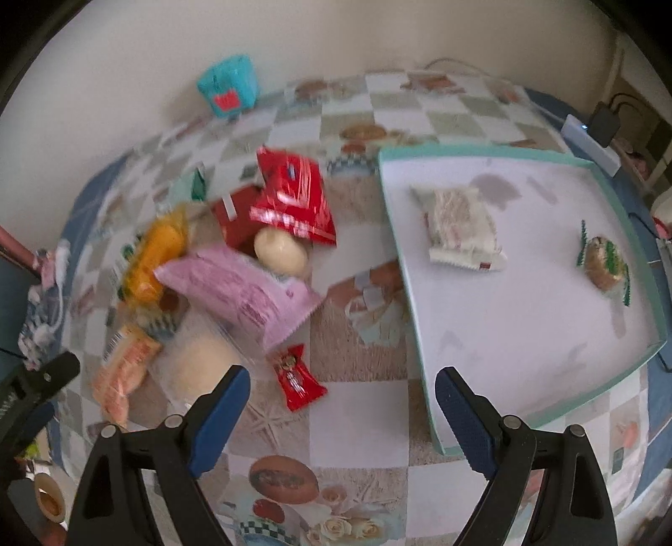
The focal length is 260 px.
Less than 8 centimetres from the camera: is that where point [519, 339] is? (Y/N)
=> N.
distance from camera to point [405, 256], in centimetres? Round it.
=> 19
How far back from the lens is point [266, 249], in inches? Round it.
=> 7
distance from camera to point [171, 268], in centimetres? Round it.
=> 15
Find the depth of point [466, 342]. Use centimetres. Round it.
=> 16
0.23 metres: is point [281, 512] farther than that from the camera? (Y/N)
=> N.
